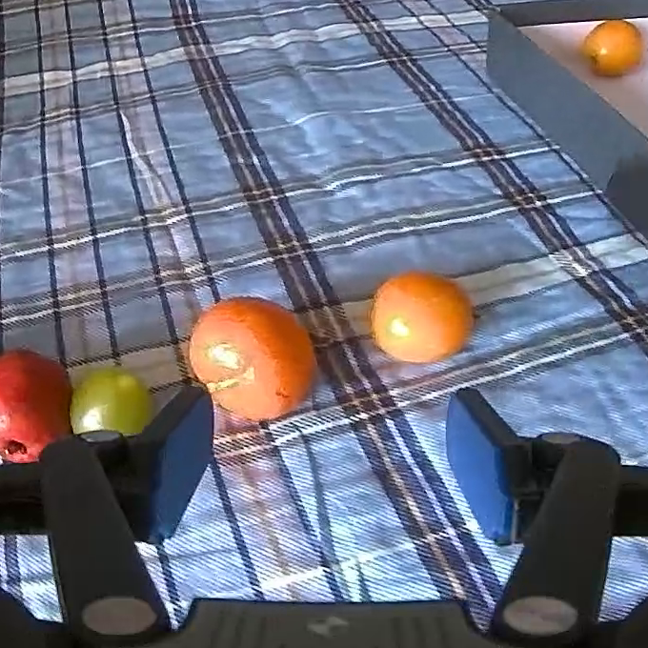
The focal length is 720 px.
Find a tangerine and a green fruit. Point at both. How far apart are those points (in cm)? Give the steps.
Tangerine: pixel (250, 352), depth: about 20.5 cm
Green fruit: pixel (112, 398), depth: about 20.1 cm
Offset in the image plane: about 4.4 cm
Depth offset = 20.5 - 20.1 = 0.4 cm
Total distance = sqrt(offset in the image plane^2 + depth offset^2) = sqrt(4.4^2 + 0.4^2) = 4.4 cm
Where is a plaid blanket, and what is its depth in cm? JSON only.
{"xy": [54, 162], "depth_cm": 32.5}
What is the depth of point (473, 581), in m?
0.17
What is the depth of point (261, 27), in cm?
42.5
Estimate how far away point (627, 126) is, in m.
0.27
